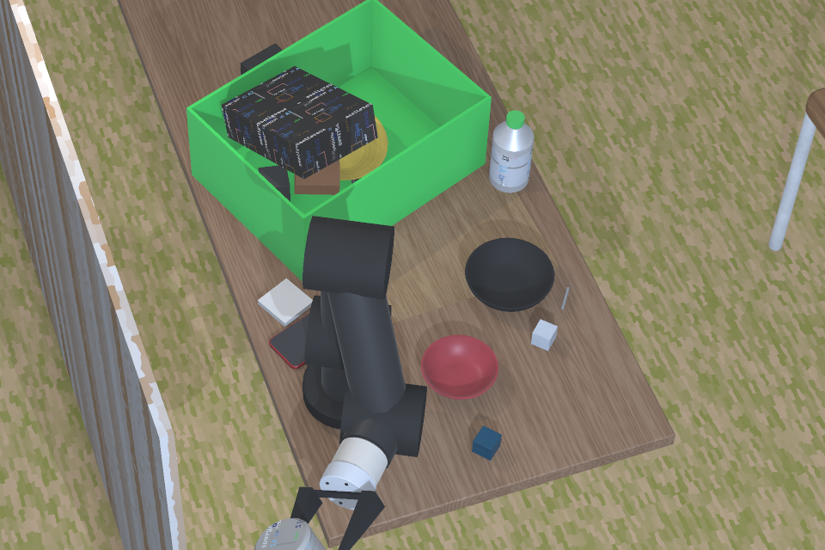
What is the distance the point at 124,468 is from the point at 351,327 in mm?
626

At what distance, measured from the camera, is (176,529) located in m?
2.849

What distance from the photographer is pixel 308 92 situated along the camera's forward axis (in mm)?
3352

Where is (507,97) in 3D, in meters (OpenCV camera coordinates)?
(0.213, -0.399, 4.588)

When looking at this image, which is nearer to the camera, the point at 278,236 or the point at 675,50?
the point at 278,236

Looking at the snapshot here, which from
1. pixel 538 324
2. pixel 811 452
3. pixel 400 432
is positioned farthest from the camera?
pixel 811 452

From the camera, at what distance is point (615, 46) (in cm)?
469.3

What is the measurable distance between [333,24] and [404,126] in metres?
0.222

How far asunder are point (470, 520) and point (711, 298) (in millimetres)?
746

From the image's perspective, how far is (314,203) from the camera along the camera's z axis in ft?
11.248

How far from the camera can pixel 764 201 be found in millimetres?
4431

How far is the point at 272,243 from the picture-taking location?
3.344m

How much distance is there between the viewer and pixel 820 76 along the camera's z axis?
15.282 feet

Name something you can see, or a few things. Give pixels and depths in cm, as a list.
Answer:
- tile (285, 302): 329.5 cm
- cube (544, 334): 324.8 cm

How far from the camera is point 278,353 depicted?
323.7cm

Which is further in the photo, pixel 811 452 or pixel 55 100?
pixel 811 452

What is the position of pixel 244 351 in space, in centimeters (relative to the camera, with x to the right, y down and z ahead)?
(-34.1, 15.4, 414.8)

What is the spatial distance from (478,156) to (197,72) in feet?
1.751
